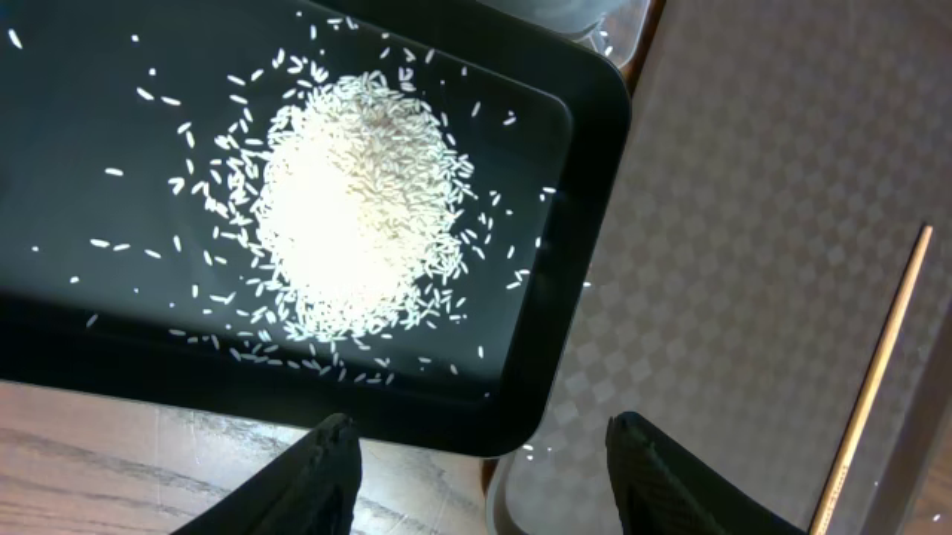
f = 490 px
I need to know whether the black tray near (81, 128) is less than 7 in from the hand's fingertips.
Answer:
nope
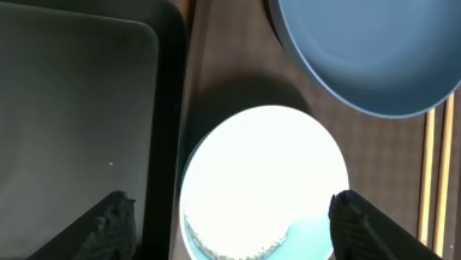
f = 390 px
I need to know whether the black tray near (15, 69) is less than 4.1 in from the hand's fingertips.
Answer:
nope
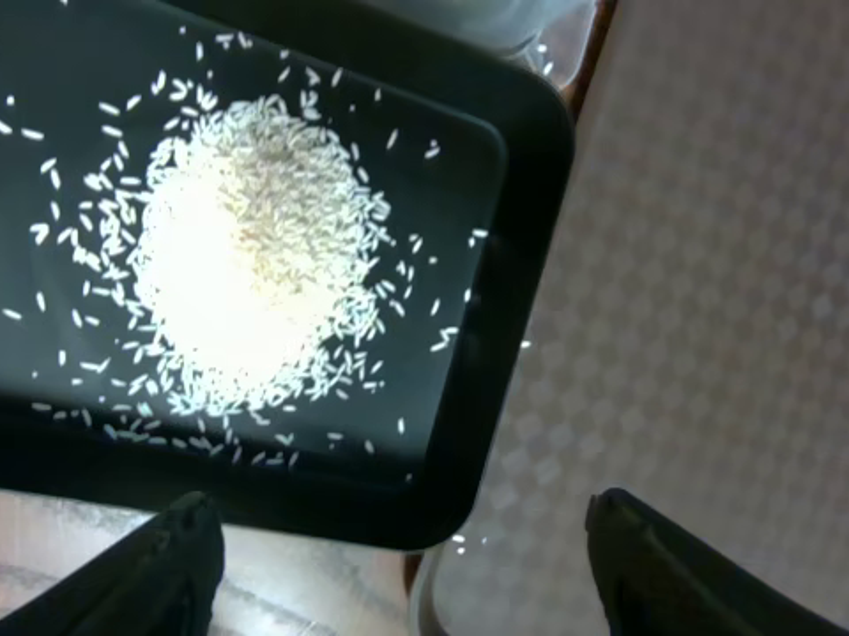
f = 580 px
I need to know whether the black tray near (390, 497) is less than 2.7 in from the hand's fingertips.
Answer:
nope
